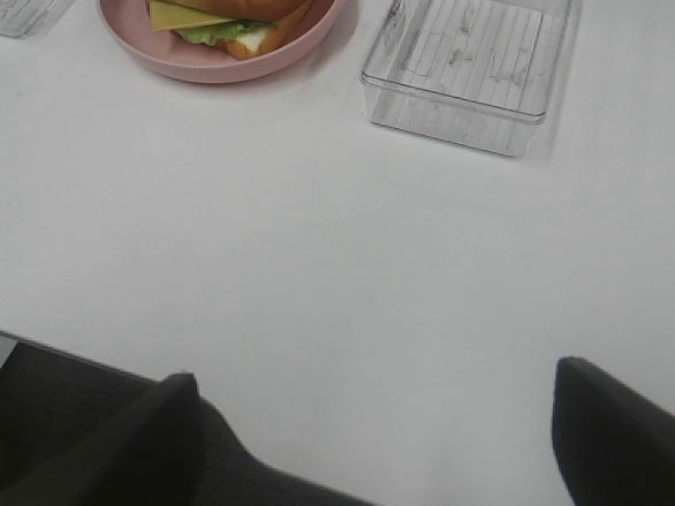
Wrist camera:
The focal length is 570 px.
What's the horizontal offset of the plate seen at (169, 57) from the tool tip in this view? 15.1 centimeters left
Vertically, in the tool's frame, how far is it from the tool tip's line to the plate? 5.5 centimeters up
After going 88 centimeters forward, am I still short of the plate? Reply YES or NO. NO
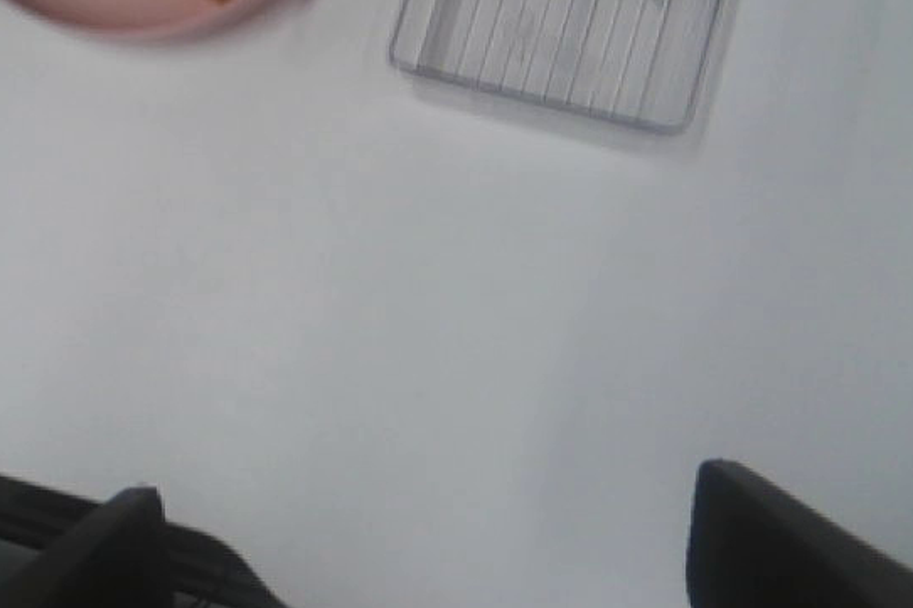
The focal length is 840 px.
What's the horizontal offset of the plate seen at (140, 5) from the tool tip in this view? 12.4 centimeters left
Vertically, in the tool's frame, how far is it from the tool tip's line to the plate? 6.6 centimeters up
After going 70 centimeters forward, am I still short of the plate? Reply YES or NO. NO
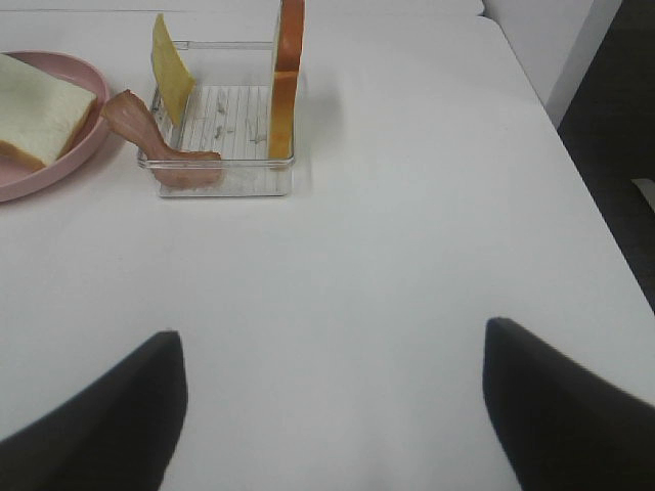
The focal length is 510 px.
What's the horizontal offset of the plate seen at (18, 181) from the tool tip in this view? 25.0 centimeters left
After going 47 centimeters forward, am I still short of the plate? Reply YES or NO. NO
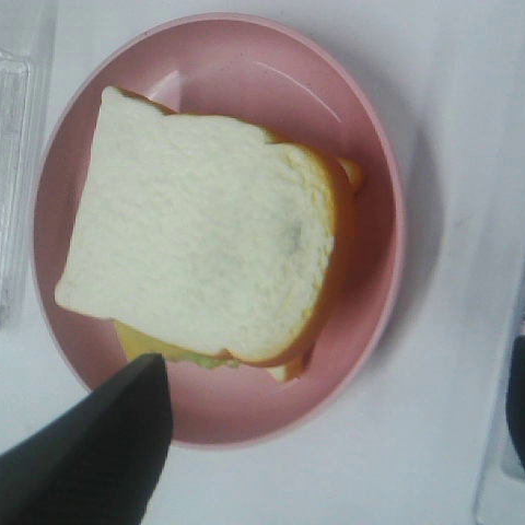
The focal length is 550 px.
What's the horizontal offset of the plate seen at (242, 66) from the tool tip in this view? 3.9 centimeters left
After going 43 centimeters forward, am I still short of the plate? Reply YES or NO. NO
